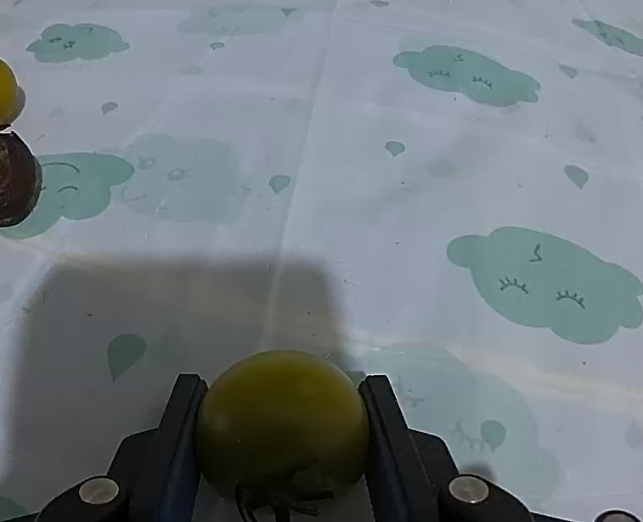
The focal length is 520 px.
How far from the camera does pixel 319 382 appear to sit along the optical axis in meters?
0.100

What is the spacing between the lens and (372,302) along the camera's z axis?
0.148m

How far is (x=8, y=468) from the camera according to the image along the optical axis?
4.26 inches

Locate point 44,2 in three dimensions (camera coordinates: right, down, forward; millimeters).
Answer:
(-185, -177, 287)

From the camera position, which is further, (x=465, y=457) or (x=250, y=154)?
(x=250, y=154)

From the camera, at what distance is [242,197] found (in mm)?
173

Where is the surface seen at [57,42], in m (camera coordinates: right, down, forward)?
(-0.145, -0.123, 0.246)

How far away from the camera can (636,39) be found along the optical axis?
11.91 inches

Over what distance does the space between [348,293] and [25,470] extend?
0.101m

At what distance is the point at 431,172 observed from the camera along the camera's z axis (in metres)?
0.187

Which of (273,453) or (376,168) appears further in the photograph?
(376,168)

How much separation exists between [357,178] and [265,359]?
9.4 centimetres

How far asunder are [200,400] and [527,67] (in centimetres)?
23.7

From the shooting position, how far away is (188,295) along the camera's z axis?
0.481 feet

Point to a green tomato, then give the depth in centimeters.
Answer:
[282, 423], 9.2 centimeters

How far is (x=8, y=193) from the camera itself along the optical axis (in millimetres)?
152

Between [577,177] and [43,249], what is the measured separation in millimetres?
201

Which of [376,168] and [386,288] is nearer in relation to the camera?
[386,288]
